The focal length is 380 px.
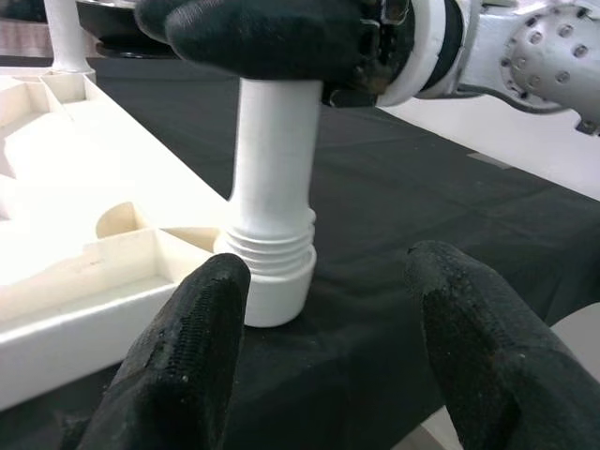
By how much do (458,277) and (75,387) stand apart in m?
0.18

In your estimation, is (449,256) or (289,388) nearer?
(449,256)

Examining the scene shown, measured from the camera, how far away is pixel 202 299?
7.4cm

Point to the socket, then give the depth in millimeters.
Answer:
(272,271), 209 millimeters

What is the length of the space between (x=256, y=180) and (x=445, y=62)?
108mm

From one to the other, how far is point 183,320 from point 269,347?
0.15m

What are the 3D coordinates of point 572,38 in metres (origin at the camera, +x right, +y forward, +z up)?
(0.124, 0.176, 0.085)

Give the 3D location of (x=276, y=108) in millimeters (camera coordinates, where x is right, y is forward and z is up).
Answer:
(-13, 167, 50)

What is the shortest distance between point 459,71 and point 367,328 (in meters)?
0.15

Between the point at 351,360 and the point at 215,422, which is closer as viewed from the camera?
the point at 215,422

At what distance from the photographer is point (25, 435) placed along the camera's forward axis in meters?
0.15

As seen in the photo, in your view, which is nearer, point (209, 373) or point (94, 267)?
point (209, 373)

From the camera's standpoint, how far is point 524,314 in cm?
6.5

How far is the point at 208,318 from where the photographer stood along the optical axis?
71 millimetres

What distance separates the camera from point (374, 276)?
0.29 metres

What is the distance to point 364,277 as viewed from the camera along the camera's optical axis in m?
0.28

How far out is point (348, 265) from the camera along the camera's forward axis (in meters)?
0.29

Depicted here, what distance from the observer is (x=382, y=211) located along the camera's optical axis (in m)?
0.39
